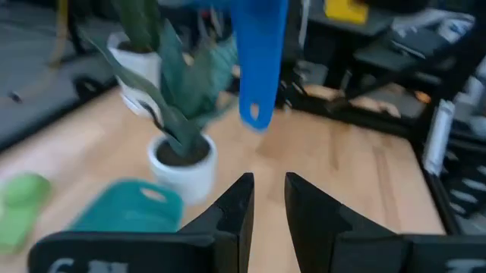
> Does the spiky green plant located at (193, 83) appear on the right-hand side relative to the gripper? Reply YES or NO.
NO
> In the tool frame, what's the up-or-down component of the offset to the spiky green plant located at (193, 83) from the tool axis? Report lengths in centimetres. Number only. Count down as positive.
-2.0
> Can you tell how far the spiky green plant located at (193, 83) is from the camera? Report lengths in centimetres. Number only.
27.7
